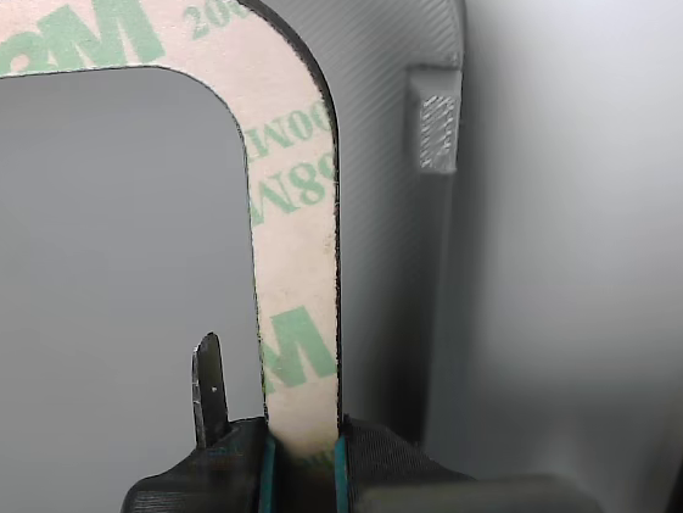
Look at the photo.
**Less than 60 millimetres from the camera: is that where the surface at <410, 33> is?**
No

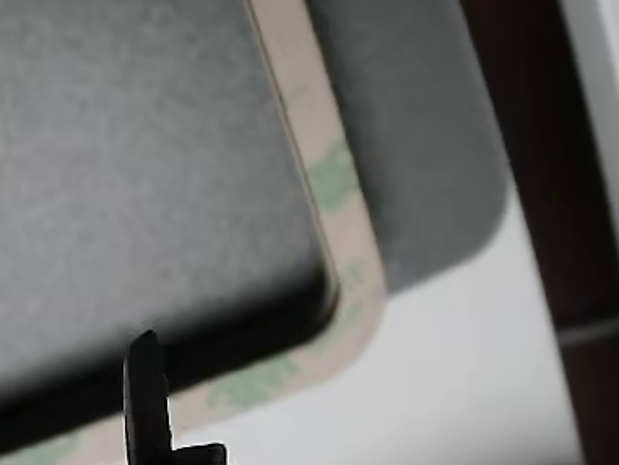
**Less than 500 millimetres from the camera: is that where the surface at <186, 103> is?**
Yes

